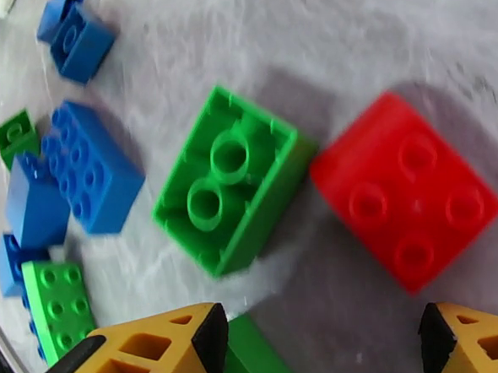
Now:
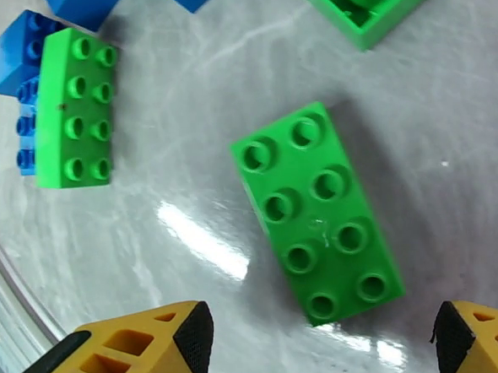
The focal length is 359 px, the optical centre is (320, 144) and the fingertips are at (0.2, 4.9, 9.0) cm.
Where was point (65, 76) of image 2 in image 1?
[42, 302]
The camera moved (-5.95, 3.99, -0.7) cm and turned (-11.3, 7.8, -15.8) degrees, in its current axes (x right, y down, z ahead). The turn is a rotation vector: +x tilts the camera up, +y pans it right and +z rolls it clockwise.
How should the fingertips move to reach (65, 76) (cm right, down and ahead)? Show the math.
Match in image 1: (42, 302)
Lens distortion: too large to triangulate
Depth ≈ 10.8 cm
Right of the camera ≈ -9.9 cm
Down from the camera ≈ -2.6 cm
From the fingertips = (right, down, depth) - fingertips = (-9.9, -2.6, 10.8) - (0.2, 4.9, 9.0) = (-10.1, -7.5, 1.8) cm
If I closed now, would that point be between the fingertips? no
